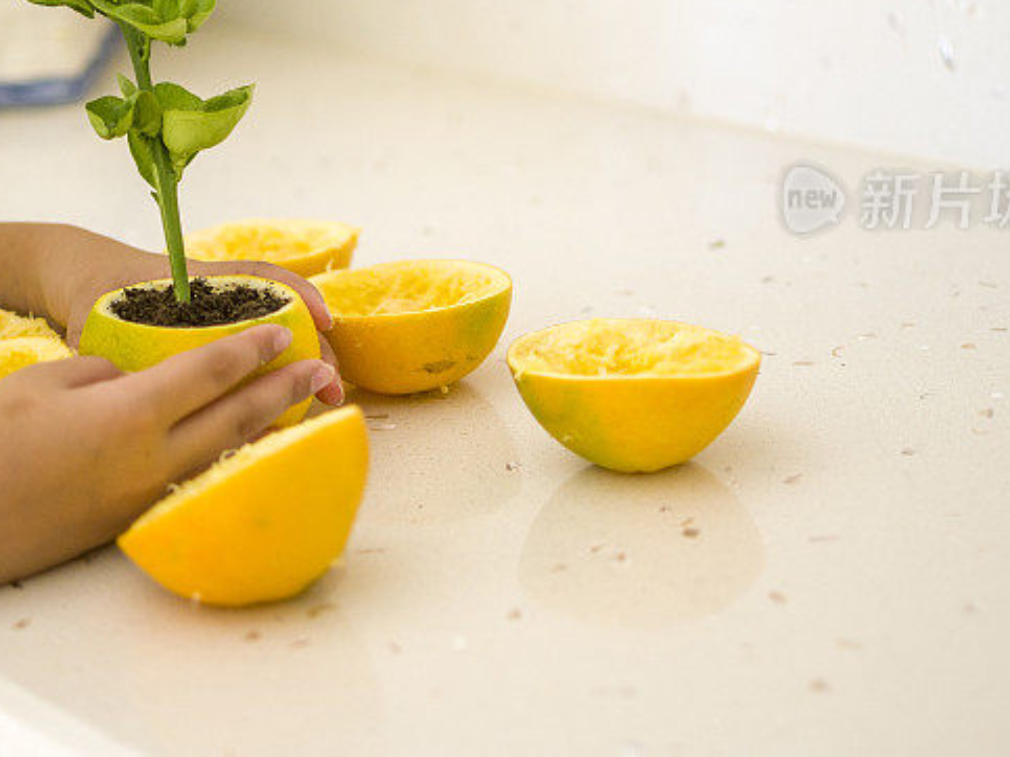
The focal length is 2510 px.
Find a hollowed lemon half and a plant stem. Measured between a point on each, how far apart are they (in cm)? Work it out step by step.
Hollowed lemon half: pixel (632, 387), depth ≈ 76.2 cm
Plant stem: pixel (162, 174), depth ≈ 76.3 cm
Difference across the image ≈ 15.7 cm
Depth difference = 76.3 − 76.2 = 0.1 cm
Total distance = √(difference across the image² + depth difference²) = √(15.7² + 0.1²) = 15.7 cm
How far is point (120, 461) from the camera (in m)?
0.73
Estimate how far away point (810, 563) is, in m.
0.74
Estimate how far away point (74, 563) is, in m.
0.76
